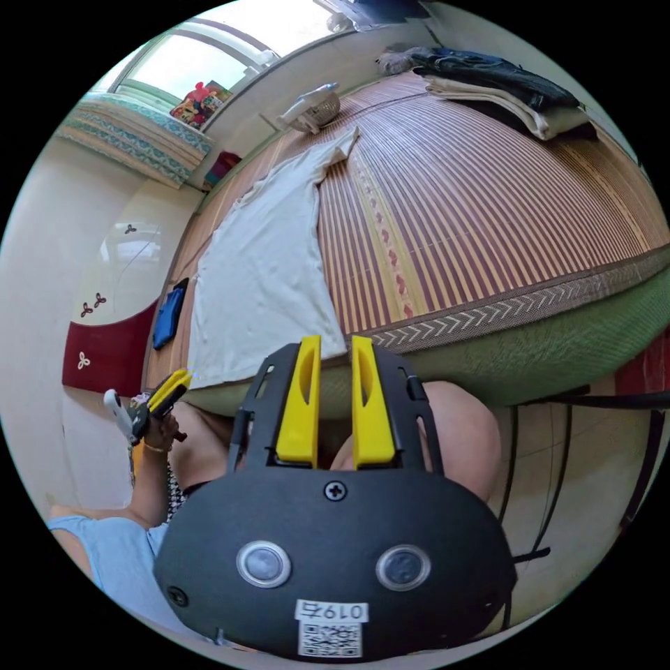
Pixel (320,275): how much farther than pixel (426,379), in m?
0.087

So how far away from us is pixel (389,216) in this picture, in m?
0.260

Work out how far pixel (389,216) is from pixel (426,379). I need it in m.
0.242

